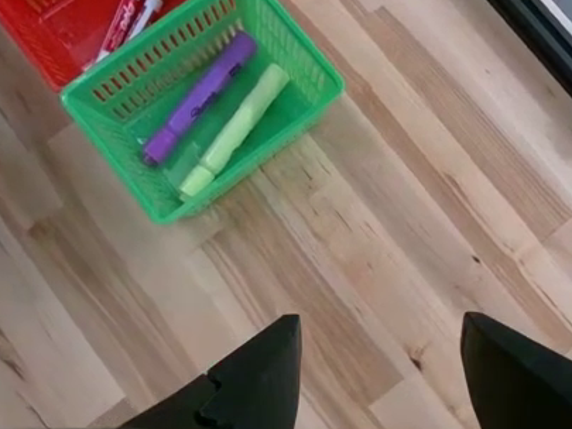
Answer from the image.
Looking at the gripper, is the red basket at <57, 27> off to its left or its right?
left
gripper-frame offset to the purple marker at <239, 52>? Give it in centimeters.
8.8 to the left, 7.6 up, 27.3 forward
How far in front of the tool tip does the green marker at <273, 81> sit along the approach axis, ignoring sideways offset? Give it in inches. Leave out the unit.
10.4
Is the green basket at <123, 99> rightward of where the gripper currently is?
no
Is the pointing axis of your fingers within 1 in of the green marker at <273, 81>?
no
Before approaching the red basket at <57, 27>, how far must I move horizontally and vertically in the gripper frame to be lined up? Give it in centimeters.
23.3 to the left, 9.6 up
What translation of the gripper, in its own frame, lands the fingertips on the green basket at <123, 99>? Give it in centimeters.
16.7 to the left, 4.4 up, 24.4 forward
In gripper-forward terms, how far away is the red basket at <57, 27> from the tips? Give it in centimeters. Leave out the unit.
29.4
